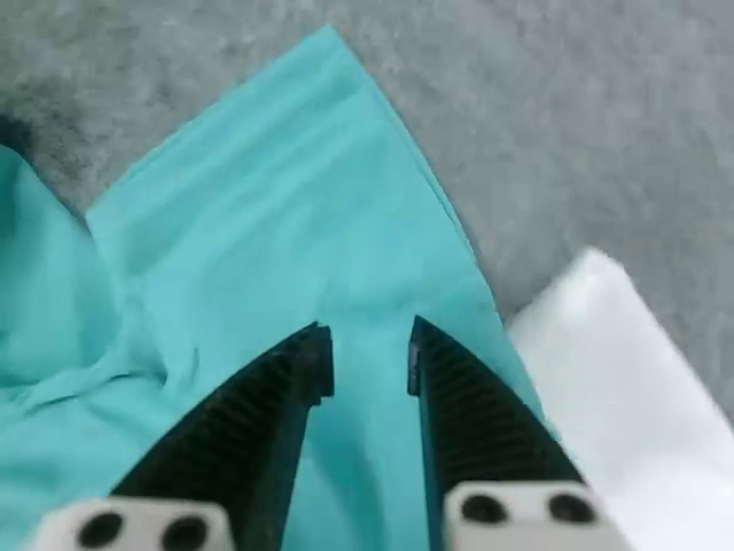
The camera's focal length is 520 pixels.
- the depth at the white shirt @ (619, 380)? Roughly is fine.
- 23 centimeters
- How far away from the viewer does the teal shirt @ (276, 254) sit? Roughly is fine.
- 20 centimeters
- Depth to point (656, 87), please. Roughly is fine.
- 21 centimeters
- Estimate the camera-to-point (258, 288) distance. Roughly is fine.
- 20 centimeters
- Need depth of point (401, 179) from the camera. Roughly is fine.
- 20 centimeters
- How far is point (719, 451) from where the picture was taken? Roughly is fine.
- 23 centimeters
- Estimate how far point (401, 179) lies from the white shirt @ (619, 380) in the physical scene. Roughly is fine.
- 13 centimeters
